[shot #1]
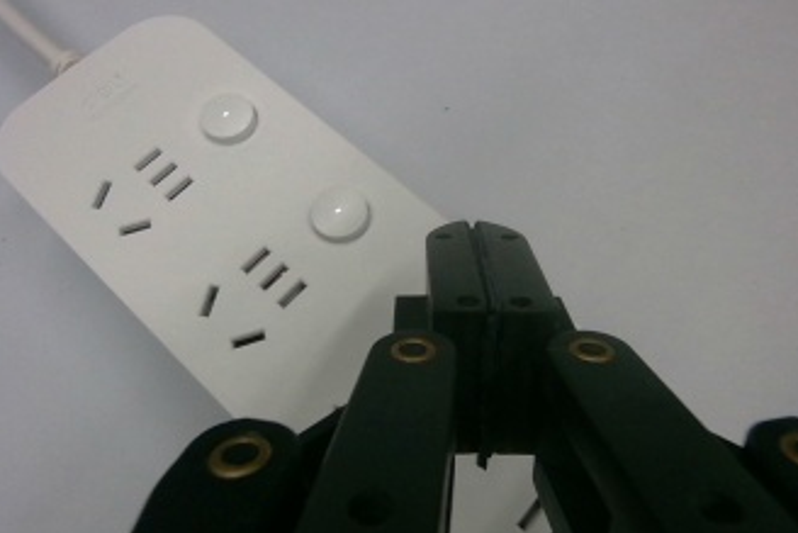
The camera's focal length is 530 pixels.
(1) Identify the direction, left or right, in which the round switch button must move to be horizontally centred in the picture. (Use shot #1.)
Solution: right
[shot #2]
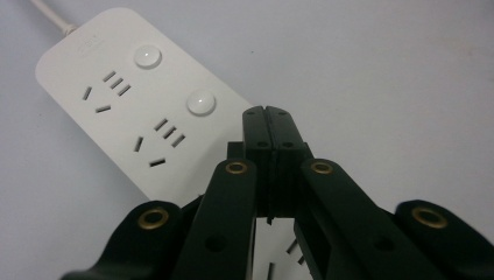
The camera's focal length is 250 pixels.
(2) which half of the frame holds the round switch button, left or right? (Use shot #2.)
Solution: left
